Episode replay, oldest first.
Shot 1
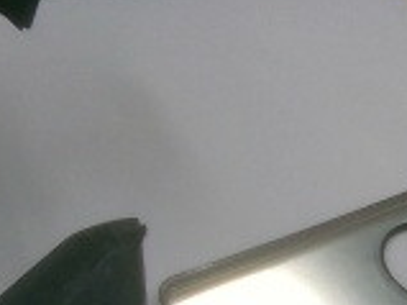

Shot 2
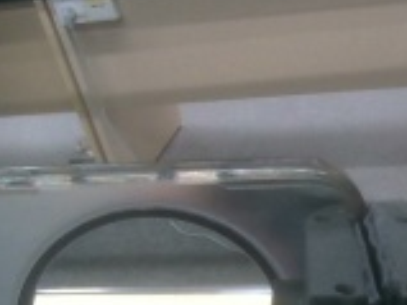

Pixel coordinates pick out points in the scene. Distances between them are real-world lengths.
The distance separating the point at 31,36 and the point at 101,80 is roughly eight inches.
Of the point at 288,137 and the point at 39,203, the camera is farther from the point at 288,137.
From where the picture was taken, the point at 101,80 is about sixty-nine inches away.
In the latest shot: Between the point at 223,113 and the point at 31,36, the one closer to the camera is the point at 31,36.
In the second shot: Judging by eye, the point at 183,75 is sixty-six inches from the camera.
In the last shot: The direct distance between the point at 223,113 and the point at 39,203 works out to eighty-nine inches.
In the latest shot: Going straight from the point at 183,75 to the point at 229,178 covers sixty-two inches.
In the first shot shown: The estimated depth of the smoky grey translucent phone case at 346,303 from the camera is nine inches.
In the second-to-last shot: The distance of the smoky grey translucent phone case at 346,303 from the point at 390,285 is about one inch.
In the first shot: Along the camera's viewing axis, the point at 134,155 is thirteen inches out.
